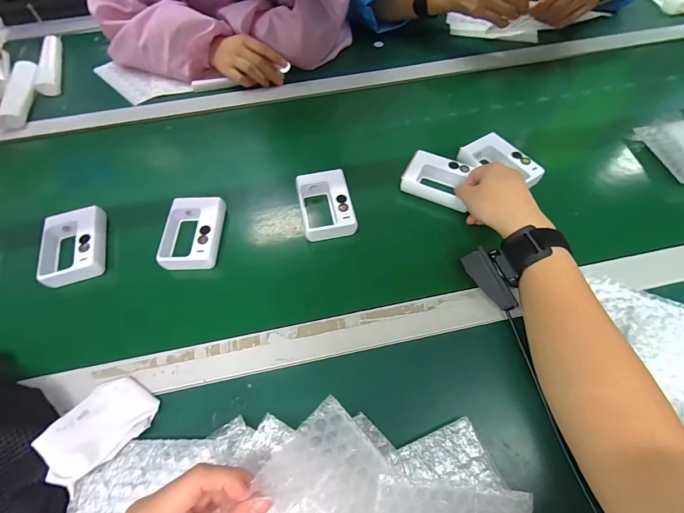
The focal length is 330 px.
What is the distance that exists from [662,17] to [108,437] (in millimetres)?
1114

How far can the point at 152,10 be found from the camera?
52.7cm

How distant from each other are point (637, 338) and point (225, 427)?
0.399 metres

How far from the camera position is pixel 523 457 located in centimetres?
30.4

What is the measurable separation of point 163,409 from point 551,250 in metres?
0.394

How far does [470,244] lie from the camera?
0.415 m

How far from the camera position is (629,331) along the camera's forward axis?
0.342 metres

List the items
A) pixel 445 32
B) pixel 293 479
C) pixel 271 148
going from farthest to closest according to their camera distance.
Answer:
pixel 271 148 > pixel 445 32 > pixel 293 479

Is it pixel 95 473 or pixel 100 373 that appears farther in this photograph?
pixel 100 373

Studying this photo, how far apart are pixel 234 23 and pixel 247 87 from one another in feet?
0.404

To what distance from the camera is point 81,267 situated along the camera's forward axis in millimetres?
380

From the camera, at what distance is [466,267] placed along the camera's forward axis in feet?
1.206

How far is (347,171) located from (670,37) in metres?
0.691

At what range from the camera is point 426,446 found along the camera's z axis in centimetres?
29.7

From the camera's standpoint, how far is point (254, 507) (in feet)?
0.712

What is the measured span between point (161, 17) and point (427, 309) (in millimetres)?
619

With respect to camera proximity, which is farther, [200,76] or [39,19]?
[39,19]

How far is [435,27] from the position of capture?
2.160ft

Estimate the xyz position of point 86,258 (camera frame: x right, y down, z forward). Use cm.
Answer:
(-30.2, 0.2, 38.4)

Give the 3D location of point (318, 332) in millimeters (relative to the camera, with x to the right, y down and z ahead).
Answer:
(-25, 82, 360)

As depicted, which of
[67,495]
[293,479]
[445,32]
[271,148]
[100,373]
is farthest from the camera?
[271,148]

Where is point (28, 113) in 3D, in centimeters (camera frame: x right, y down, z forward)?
(-52.0, -23.8, 52.8)

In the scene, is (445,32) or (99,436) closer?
(99,436)
